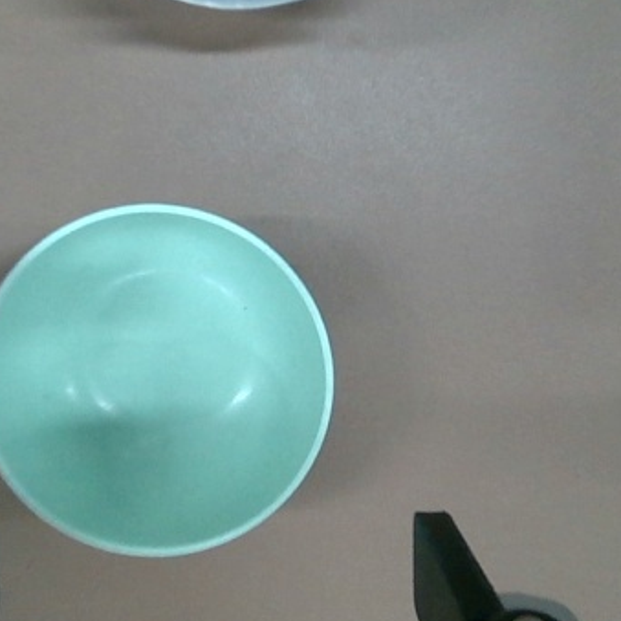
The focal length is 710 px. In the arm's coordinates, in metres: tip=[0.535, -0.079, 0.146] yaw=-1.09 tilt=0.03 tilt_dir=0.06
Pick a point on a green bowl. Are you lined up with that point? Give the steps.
Green bowl: pixel (156, 359)
Spot straight below the gripper: (219, 379)
Gap right in the picture ≈ -0.027 m
Gap up in the picture ≈ 0.009 m
Picture right, in the arm's axes = (cos(yaw), sin(yaw)) = (cos(-1.09), sin(-1.09)) = (0.462, -0.887)
Picture up, in the arm's axes = (-sin(yaw), cos(yaw)) = (0.887, 0.462)
Move = gap right × picture right + gap up × picture up = -0.027 × (0.462, -0.887) + 0.009 × (0.887, 0.462) = (-0.004, 0.028) m
Target = tip + move = (0.535, -0.079) + (-0.004, 0.028) = (0.531, -0.051) m
Distance to move = √((-0.004)² + 0.028²) = 0.028 m
Lined up (within 0.02 m)? 0.028 ≥ 0.02, so no
